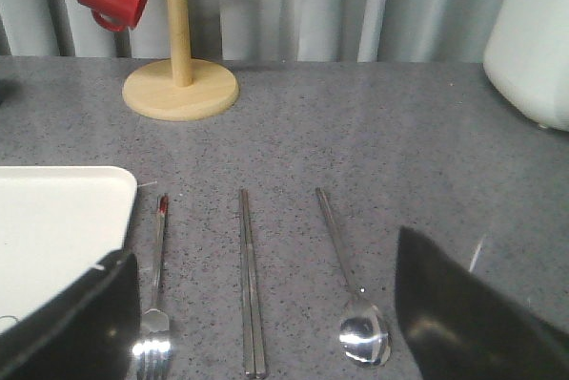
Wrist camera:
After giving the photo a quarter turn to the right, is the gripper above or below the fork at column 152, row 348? Below
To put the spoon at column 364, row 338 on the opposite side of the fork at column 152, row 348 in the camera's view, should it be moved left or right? Left
